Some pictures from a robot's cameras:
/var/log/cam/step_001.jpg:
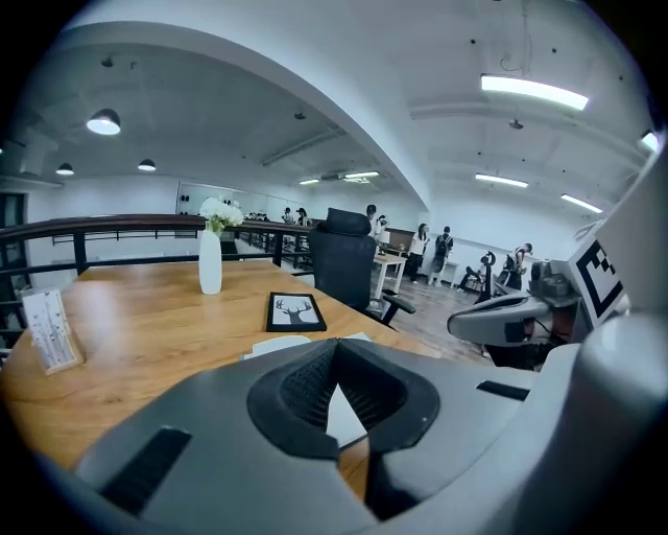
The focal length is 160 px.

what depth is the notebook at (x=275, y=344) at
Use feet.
1.0
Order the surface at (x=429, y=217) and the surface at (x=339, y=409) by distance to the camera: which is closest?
surface at (x=339, y=409)
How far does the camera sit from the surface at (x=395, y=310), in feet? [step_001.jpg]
3.3
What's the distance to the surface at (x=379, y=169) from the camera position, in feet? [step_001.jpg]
15.2
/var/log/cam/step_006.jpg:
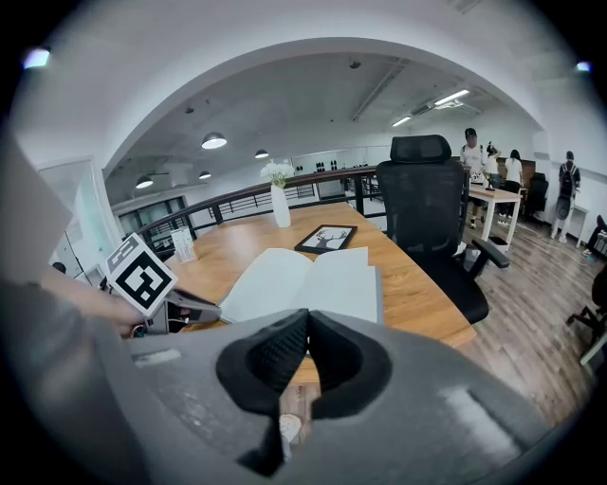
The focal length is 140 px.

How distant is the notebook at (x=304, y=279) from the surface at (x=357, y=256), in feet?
0.5
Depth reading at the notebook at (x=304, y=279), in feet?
1.0
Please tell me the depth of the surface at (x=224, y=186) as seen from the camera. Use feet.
18.8
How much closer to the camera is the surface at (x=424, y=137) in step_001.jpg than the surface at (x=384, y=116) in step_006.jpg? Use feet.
5.2
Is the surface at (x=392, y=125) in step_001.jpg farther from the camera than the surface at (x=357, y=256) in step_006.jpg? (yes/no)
yes
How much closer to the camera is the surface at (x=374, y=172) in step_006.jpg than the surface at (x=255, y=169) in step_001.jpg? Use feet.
13.7
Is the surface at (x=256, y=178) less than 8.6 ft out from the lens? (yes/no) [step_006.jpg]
no
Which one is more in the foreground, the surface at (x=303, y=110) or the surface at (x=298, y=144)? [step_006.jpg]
surface at (x=303, y=110)
